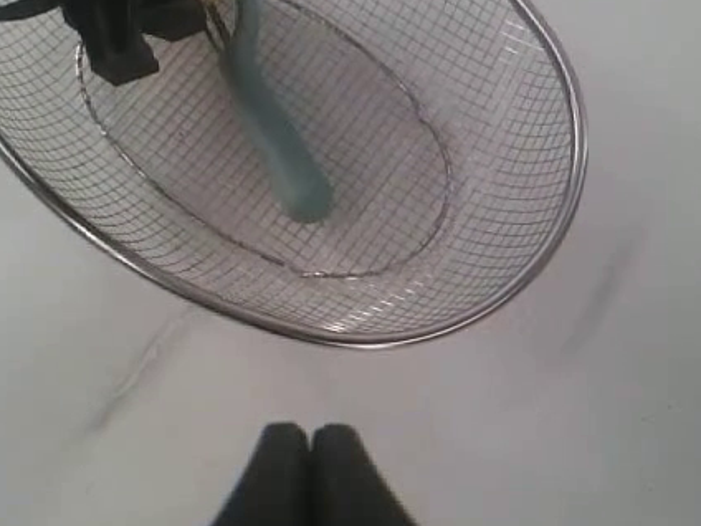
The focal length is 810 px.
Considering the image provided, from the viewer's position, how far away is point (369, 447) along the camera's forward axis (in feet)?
1.220

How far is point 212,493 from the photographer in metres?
0.356

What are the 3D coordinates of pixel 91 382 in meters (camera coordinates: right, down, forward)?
(-0.118, 0.055, 0.365)

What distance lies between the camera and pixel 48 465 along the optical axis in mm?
353

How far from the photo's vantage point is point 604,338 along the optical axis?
0.394 m

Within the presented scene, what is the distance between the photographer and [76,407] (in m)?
0.361

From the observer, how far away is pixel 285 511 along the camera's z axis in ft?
0.296

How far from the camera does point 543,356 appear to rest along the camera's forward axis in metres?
0.390

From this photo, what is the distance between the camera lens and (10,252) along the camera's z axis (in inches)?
14.97

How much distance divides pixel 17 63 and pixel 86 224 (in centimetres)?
12.0

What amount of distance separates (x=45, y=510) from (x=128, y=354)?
0.247 ft

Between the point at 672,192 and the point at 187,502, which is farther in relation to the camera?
the point at 672,192

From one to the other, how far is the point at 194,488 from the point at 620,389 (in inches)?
7.87

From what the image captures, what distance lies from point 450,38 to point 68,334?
0.762 ft

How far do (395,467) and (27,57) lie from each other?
0.265 meters

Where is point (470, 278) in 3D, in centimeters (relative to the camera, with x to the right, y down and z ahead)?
(5.4, 0.7, 37.6)

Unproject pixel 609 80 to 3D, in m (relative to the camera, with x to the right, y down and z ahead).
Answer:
(0.133, -0.094, 0.435)

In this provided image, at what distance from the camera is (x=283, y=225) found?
1.288ft

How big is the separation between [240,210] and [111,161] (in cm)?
6.8
